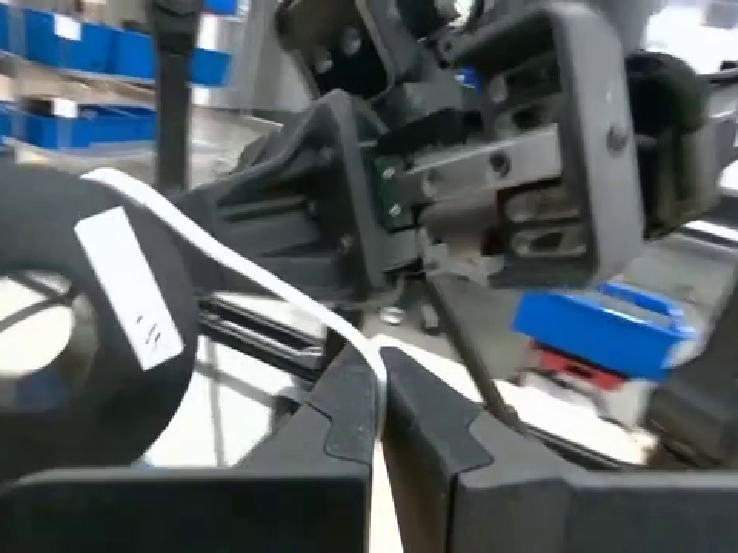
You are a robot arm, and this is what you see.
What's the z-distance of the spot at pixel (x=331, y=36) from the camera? 17.5 cm.
